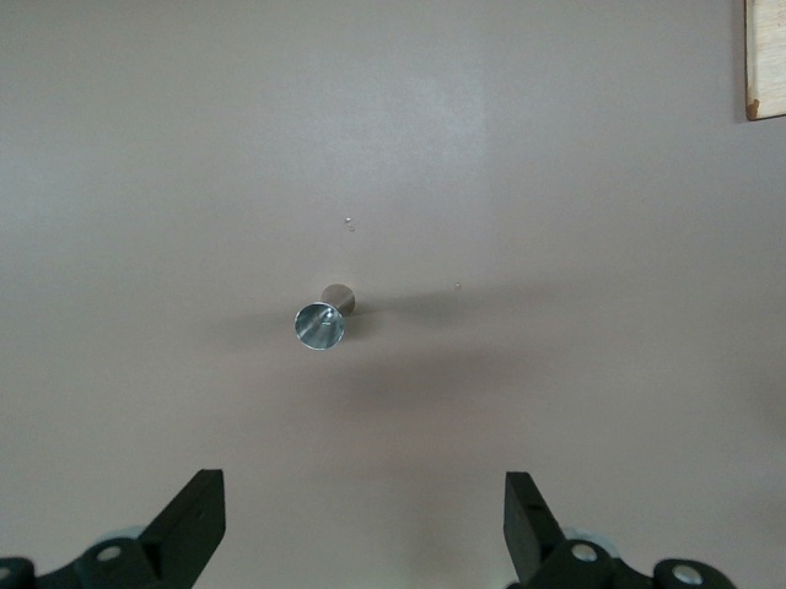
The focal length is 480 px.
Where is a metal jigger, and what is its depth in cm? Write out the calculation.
Pixel: (321, 325)
Edges: (315, 303), (343, 335)
Span in pixels = √((343 − 315)² + (335 − 303)²) = 43 px
Physical span ≈ 4.2 cm
Depth = focal length × physical span / span in pixels = 480 × 4.2 / 43 = 46.9 cm
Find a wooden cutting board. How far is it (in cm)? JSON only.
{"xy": [759, 58], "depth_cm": 48.5}
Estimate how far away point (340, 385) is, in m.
0.59
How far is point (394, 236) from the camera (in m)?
0.55
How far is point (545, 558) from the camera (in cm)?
11.1
